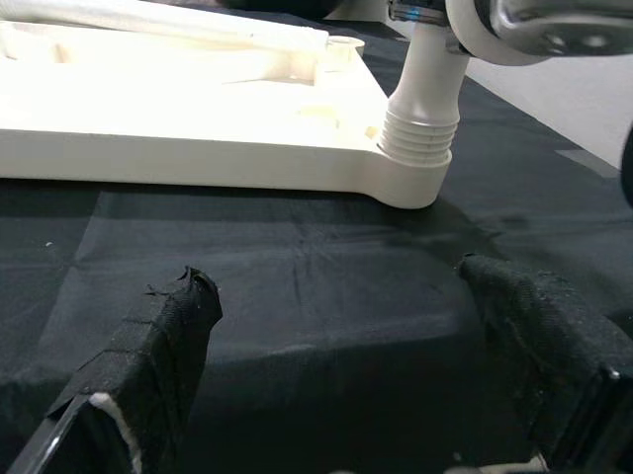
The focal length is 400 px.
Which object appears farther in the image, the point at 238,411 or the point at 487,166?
the point at 487,166

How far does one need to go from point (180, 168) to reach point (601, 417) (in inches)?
9.01

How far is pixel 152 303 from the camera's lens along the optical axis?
7.8cm

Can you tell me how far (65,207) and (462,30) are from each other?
22.4 centimetres

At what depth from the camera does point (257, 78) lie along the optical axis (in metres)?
0.426

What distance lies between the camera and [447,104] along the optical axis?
9.20 inches

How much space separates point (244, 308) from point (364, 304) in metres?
0.056

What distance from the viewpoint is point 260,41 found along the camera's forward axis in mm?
419

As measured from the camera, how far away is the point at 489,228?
249 millimetres

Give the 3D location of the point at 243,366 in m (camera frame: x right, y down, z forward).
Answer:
(-0.031, 0.052, 0.163)

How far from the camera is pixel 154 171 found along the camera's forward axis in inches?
9.44

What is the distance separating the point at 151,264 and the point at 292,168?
100 mm

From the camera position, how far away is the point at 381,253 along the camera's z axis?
0.222m

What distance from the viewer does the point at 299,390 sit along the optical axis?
0.170 m

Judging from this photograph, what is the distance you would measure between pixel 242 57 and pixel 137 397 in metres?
0.413

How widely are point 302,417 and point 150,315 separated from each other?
0.121m

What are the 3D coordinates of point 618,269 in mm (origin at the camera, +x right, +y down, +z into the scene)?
(173, 18, 232)

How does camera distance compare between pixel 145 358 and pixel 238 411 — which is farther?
pixel 238 411

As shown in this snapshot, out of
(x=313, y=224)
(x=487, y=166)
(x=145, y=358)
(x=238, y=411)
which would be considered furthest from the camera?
(x=487, y=166)

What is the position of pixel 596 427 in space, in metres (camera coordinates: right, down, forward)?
(0.044, 0.030, 0.064)

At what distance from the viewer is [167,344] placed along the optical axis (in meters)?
0.075

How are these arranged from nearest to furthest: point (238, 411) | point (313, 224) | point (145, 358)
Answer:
point (145, 358) < point (238, 411) < point (313, 224)

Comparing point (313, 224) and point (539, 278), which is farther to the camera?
point (313, 224)
